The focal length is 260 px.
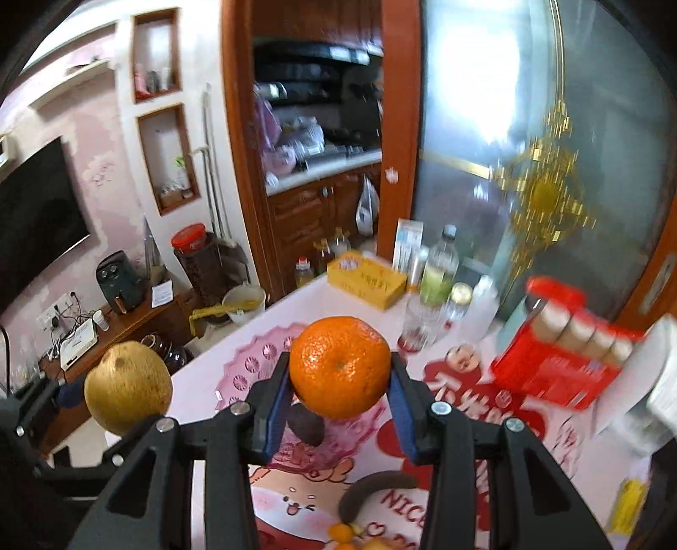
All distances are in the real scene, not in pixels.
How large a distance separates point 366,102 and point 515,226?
185.1 cm

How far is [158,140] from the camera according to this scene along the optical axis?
1.02 m

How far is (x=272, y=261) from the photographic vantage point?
4.548ft

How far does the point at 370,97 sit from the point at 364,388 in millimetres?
2333

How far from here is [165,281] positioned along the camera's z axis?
4.255 ft

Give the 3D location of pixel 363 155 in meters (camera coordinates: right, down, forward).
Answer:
(0.177, -1.001, 1.723)

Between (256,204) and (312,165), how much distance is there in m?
0.49

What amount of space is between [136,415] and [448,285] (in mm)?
572

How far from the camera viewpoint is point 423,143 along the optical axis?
1.660 ft

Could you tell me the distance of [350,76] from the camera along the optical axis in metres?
1.63

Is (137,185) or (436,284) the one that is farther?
(137,185)

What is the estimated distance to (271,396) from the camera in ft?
0.27

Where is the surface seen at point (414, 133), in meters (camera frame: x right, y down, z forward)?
(0.169, -0.352, 0.483)

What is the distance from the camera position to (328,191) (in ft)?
5.14

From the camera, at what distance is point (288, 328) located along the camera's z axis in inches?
18.97

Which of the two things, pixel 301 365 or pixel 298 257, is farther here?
pixel 298 257

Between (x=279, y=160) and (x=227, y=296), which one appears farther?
(x=227, y=296)

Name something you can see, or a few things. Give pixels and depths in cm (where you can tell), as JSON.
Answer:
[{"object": "yellow cardboard box", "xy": [367, 279], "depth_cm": 61.0}, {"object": "white kitchen counter", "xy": [326, 169], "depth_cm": 145.9}, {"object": "pink cartoon-printed tablecloth", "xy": [296, 499], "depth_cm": 29.7}, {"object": "black flat television", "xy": [38, 216]}, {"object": "gold ornament", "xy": [546, 191], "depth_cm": 35.8}, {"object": "frosted glass door", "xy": [487, 127]}]
